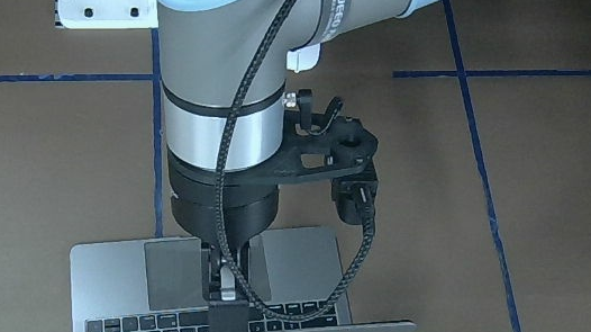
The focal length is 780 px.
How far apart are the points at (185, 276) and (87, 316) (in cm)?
11.9
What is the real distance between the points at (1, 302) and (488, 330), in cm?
54.7
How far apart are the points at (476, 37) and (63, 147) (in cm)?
57.8
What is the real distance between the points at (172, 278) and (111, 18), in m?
0.38
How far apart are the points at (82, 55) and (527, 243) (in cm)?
60.3
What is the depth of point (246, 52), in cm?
42.0
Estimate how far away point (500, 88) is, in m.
1.01
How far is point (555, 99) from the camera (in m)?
1.01
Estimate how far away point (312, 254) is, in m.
0.89
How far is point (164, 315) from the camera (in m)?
0.85
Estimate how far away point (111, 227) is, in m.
0.91
